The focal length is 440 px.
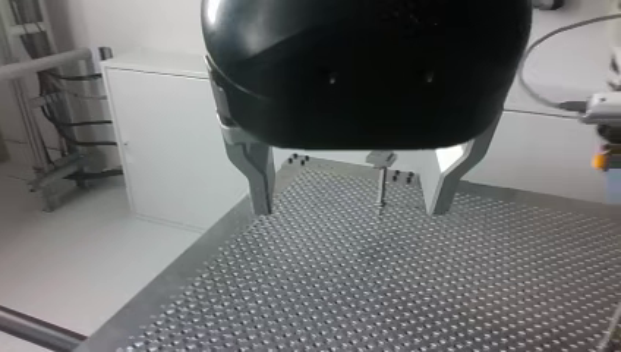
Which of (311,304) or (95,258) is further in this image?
(95,258)

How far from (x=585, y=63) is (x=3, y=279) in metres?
2.11

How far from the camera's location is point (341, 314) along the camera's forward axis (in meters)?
0.58

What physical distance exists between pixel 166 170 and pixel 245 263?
1.29 metres

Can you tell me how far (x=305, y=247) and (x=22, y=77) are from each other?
5.947ft

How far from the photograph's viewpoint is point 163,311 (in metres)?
0.58

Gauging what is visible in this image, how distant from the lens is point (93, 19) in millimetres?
1910

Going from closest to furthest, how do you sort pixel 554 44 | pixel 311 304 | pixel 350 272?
pixel 311 304 → pixel 350 272 → pixel 554 44

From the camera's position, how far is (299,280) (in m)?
0.64

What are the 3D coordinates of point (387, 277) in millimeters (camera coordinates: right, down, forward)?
(105, 129, 651)

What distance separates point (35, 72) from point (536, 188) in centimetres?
195.2

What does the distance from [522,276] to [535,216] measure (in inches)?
7.68

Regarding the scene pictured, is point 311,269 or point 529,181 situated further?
point 529,181

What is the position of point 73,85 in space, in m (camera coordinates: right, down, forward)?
(-1.111, -0.479, 2.056)

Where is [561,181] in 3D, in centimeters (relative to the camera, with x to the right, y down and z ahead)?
(72.0, -2.6, 130.8)

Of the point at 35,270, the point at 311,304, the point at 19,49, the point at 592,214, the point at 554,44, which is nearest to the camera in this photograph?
the point at 311,304

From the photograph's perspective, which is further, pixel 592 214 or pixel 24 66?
pixel 24 66

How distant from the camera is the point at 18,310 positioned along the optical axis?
1542 mm

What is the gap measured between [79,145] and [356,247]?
1.93 m

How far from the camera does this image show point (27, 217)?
2.06 metres

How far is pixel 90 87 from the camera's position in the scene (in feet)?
6.75

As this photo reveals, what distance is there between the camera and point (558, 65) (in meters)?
1.30

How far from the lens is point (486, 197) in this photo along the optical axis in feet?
2.86
